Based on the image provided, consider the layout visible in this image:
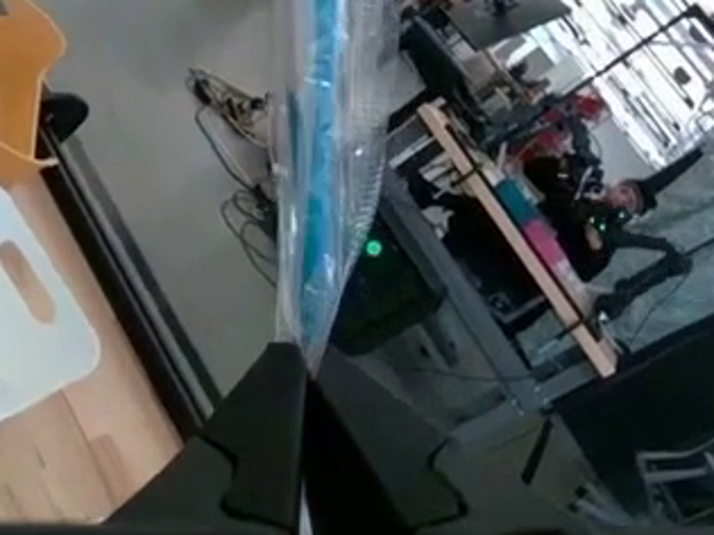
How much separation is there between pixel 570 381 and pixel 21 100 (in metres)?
2.986

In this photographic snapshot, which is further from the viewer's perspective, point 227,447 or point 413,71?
point 413,71

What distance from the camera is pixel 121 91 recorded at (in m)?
2.941

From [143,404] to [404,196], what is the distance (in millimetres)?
2862

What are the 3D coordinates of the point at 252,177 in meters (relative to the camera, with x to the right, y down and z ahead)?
(-0.516, -0.438, 3.568)

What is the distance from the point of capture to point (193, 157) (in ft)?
10.255

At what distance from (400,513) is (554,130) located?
374.5 cm

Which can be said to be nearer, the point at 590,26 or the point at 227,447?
the point at 227,447

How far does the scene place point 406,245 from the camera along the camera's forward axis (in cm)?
309.9

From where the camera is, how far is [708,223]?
4.076 metres

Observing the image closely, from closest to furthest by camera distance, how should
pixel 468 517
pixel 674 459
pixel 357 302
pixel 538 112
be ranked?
pixel 468 517 → pixel 357 302 → pixel 538 112 → pixel 674 459

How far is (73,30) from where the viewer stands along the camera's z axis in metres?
2.881

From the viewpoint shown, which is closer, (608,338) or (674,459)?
(608,338)

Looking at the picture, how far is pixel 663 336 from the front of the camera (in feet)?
13.614

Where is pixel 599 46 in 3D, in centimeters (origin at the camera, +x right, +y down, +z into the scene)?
(127.3, -118.8, 417.9)

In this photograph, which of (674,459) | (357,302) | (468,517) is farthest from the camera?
(674,459)

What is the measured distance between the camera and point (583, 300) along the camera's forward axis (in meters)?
3.266

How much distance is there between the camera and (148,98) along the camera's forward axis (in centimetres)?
310.4

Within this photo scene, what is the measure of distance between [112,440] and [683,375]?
160.10 inches

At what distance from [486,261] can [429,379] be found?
0.625 m

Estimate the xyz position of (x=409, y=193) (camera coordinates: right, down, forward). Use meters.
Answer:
(0.221, -0.335, 3.419)

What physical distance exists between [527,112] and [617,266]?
0.847 meters

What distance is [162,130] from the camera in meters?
3.035
